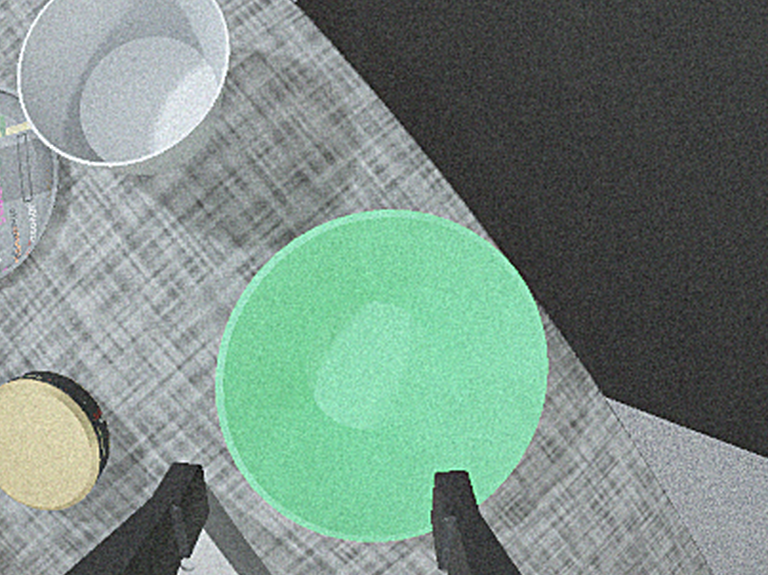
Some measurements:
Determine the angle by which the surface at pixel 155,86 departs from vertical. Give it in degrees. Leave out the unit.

90

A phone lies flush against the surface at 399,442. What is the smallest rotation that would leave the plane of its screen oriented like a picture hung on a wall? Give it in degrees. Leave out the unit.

42

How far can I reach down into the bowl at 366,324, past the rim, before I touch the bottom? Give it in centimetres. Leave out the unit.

5.6

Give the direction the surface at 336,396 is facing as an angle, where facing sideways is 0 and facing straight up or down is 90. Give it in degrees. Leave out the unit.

90

